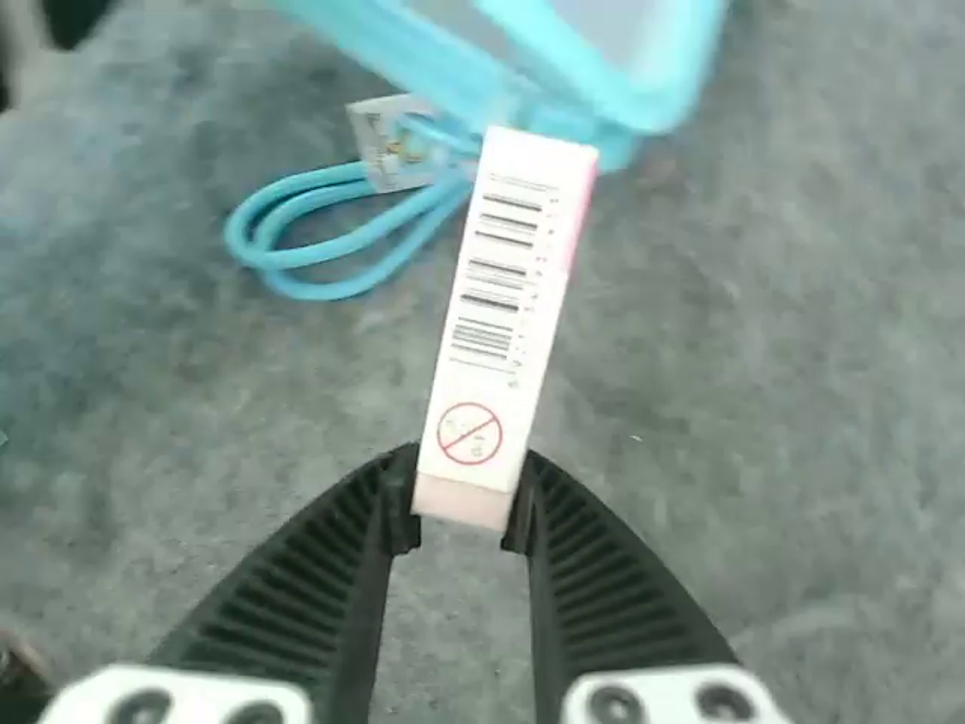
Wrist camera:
Give me a length estimate for the white block located at (498, 317).
A: 1.9 cm
B: 1.1 cm
C: 3.5 cm
D: 6.4 cm
D

How wide should I open the fingers to get around the white block located at (498, 317)?
1.7 cm

Compute the depth of the white block located at (498, 317) in camera coordinates.
A: 5.0 cm
B: 2.3 cm
C: 10.8 cm
C

